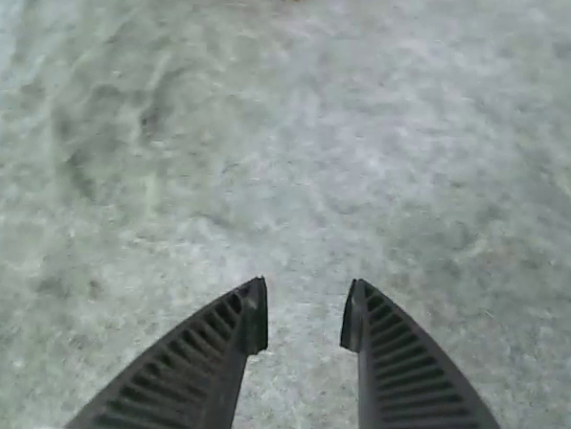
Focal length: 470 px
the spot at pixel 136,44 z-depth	24.0 cm
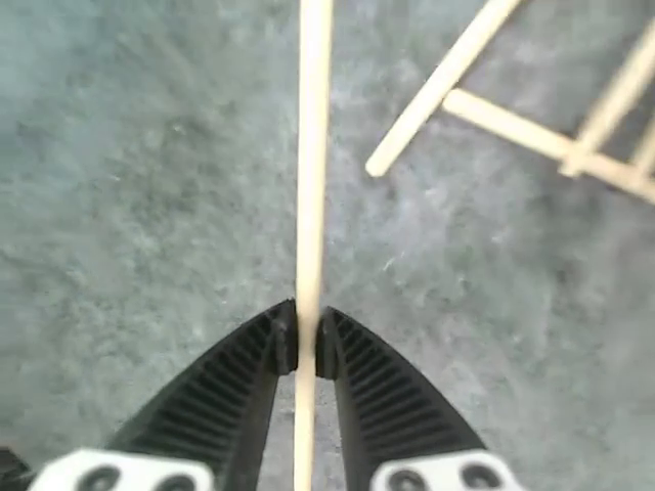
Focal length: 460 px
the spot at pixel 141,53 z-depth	11.6 cm
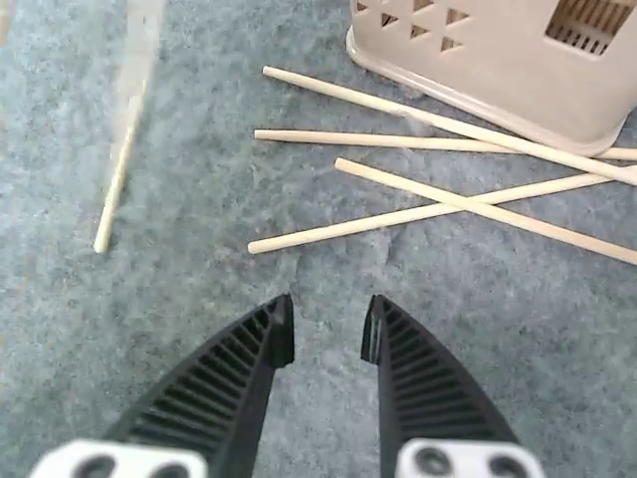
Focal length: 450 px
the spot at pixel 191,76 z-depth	25.1 cm
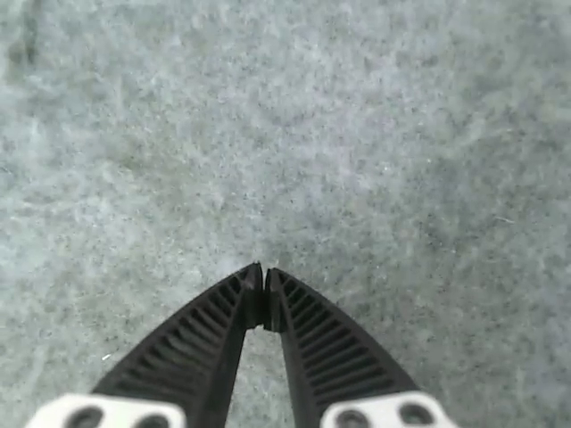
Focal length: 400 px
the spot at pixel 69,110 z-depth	15.0 cm
